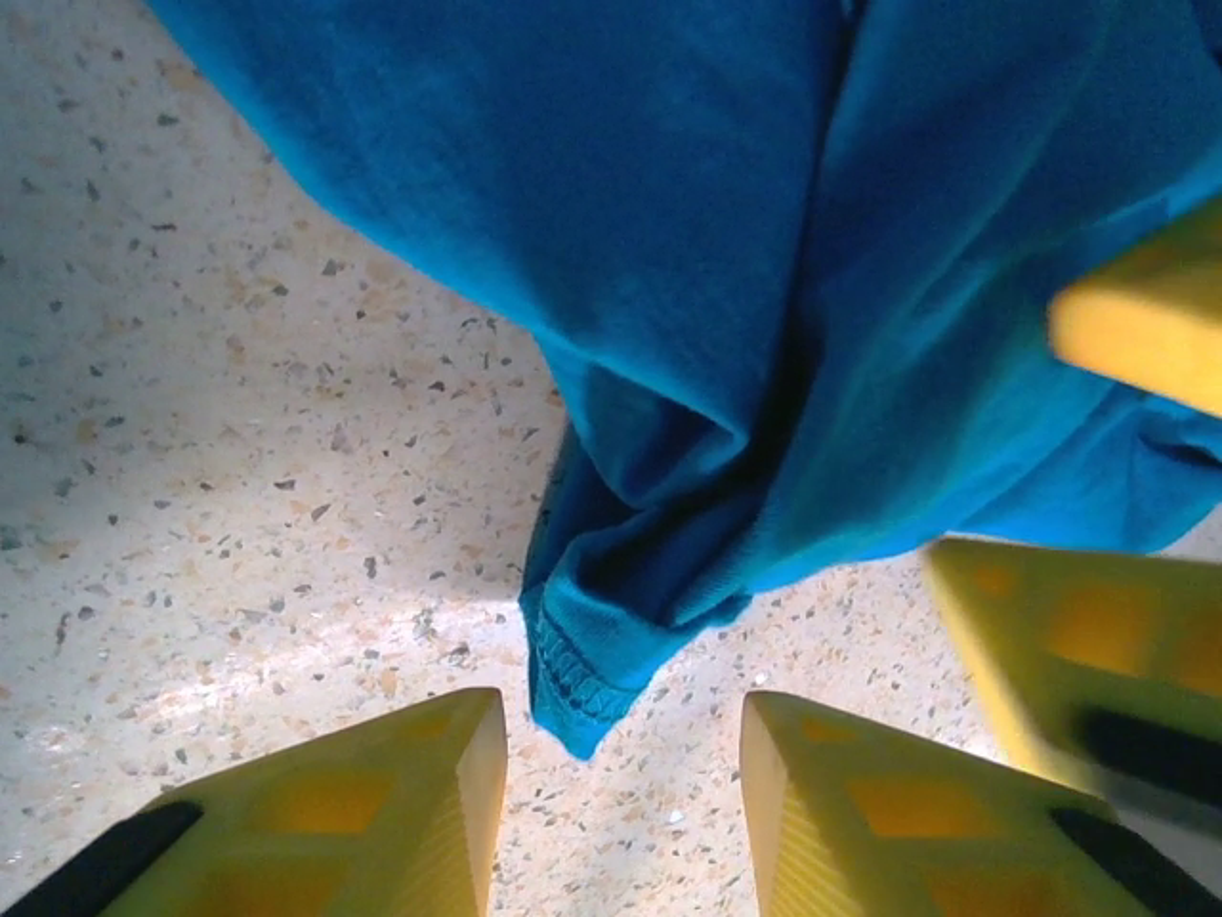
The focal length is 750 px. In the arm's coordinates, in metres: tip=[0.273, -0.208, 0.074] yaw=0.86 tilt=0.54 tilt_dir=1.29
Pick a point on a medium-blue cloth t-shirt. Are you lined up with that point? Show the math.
Medium-blue cloth t-shirt: at (783, 230)
Where the gripper would land: (557, 657)
Offset right in the picture ≈ 0.030 m
Offset up in the picture ≈ 0.062 m
Picture right, in the arm's axes = (cos(yaw), sin(yaw)) = (cos(0.86), sin(0.86)) = (0.652, 0.758)
Picture up, in the arm's axes = (-sin(yaw), cos(yaw)) = (-0.758, 0.652)
Move = offset right · picture right + offset up · picture up = 0.030 · (0.652, 0.758) + 0.062 · (-0.758, 0.652) = (-0.027, 0.063) m
Target = tip + move = (0.273, -0.208) + (-0.027, 0.063) = (0.246, -0.145) m
Length of the move = √((-0.027)² + 0.063²) = 0.069 m
Lined up (within 0.02 m)? 0.069 ≥ 0.02, so no
